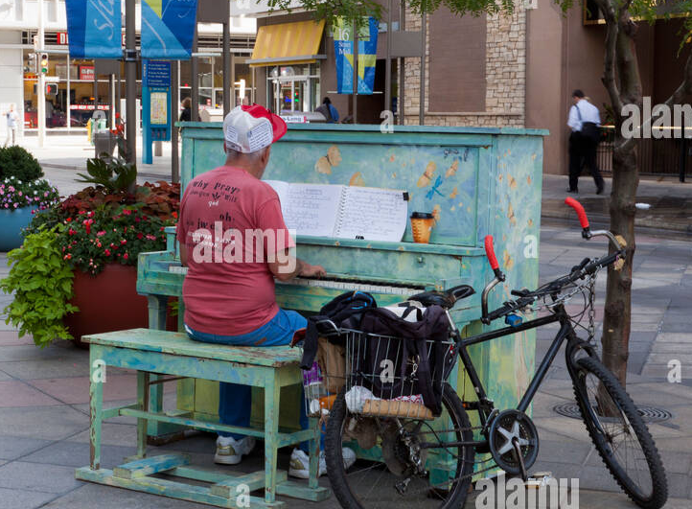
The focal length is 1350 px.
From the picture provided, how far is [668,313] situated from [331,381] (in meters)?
6.61

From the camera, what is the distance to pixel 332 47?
131 ft

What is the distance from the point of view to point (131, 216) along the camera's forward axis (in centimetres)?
901

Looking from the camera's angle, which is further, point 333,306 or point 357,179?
point 357,179

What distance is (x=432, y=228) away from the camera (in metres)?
5.99

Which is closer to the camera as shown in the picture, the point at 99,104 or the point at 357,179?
the point at 357,179

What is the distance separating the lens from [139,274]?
642cm

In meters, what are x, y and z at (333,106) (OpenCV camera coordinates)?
(-0.37, -4.16, 38.37)

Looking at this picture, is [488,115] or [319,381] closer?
[319,381]

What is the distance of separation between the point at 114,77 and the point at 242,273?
23.7 meters

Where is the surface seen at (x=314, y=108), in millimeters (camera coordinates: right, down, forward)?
(-965, -4474, 41749)

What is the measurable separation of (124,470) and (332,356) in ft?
3.99

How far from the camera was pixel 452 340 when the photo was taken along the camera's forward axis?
5249 millimetres

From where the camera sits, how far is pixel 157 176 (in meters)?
29.2

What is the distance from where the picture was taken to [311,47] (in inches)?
1622

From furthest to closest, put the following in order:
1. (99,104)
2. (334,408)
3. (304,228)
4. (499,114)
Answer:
(99,104)
(499,114)
(304,228)
(334,408)

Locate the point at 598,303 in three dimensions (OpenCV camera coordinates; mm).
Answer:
(1985, 388, 10837)

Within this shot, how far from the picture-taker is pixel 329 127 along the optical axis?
641cm

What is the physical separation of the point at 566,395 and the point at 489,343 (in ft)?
7.41

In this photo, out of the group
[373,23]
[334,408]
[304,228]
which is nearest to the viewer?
[334,408]

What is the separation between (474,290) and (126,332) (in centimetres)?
164

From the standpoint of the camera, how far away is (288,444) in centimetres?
561

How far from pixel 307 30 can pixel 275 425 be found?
36.8 meters
